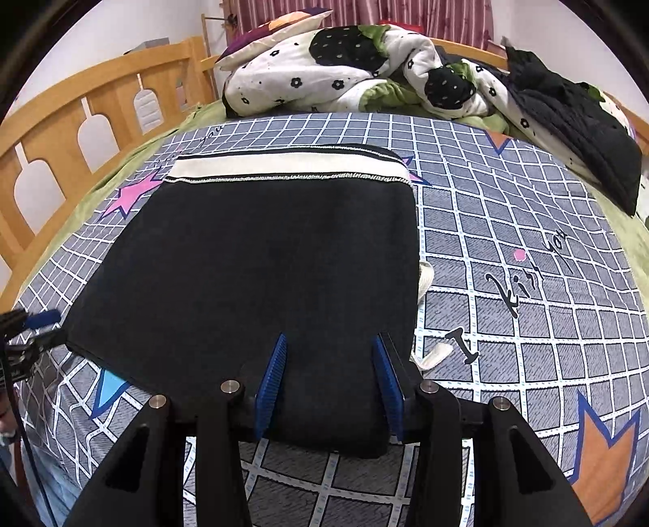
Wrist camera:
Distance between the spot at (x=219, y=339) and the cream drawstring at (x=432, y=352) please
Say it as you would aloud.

Fourteen centimetres

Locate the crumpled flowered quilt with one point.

(x=345, y=77)

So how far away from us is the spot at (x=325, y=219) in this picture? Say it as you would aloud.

Eighteen centimetres

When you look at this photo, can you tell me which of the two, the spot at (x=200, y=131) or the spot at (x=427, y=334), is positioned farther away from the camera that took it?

The spot at (x=200, y=131)

